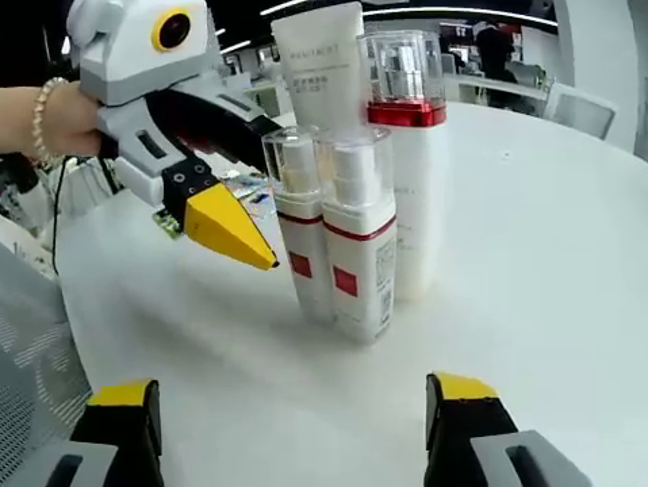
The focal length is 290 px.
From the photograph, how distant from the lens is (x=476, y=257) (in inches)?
8.72

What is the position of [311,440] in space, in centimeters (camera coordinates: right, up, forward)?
(-0.4, -10.1, 12.3)

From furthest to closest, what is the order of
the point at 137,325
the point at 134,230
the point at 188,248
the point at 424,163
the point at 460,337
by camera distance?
the point at 134,230 > the point at 188,248 > the point at 137,325 > the point at 460,337 > the point at 424,163

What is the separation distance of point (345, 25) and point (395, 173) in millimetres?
88

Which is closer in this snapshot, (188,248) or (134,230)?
(188,248)

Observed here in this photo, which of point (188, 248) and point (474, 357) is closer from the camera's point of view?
point (474, 357)

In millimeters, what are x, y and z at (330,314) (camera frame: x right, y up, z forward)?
(5, -44, 175)

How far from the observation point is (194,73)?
0.15 metres

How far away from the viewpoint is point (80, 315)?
0.21 metres

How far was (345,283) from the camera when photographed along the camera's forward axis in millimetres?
143

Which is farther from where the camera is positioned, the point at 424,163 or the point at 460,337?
the point at 460,337

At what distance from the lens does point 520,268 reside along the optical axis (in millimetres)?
202

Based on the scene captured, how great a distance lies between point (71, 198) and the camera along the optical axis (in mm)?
1256

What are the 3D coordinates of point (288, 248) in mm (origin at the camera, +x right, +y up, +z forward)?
(-19, -3, 157)

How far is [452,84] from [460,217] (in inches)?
87.54

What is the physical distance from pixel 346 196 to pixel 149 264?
25.9 cm

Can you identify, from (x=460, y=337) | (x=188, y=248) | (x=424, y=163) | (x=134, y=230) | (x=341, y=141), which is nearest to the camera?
(x=341, y=141)

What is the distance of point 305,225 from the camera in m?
0.14

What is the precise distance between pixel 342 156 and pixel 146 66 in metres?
0.12

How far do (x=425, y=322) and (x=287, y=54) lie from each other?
0.19m

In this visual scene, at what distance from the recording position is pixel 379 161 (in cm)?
10.9

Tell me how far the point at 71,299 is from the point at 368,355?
0.34 m

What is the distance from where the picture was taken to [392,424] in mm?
125
